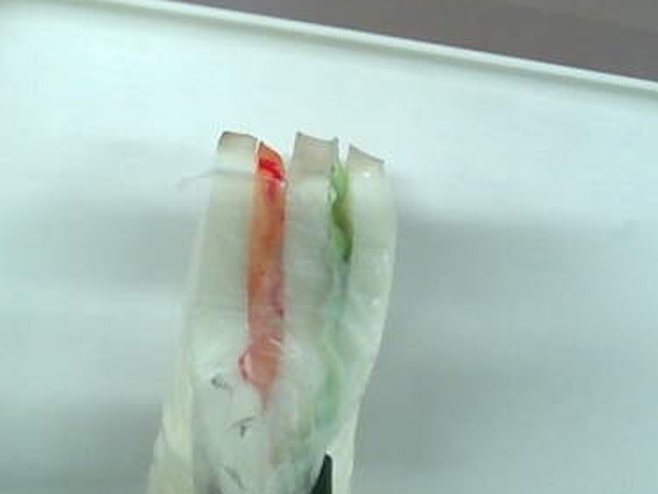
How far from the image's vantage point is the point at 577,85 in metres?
0.258

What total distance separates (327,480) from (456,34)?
174 millimetres

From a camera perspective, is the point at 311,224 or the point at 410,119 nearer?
the point at 311,224

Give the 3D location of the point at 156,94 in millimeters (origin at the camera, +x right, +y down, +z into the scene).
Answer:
(-60, -53, 240)

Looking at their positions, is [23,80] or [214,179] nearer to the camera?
[214,179]

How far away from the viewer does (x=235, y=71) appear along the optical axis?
24.2 cm

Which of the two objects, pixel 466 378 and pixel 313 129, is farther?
pixel 466 378

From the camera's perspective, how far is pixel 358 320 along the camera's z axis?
152 mm

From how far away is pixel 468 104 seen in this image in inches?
10.03

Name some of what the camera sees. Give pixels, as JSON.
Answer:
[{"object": "clear-wrapped triangular sandwich", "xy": [281, 325]}]

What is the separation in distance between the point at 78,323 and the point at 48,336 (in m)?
0.012

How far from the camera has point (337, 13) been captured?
245mm

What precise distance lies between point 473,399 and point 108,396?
14.4 centimetres

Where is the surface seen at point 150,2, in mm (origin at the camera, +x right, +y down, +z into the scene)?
(-61, -83, 235)

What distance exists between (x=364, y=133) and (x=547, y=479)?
0.165 m

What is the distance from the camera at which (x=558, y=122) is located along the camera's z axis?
0.260 metres

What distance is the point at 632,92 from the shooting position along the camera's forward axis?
0.262 m

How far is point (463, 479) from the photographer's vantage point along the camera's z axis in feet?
0.923
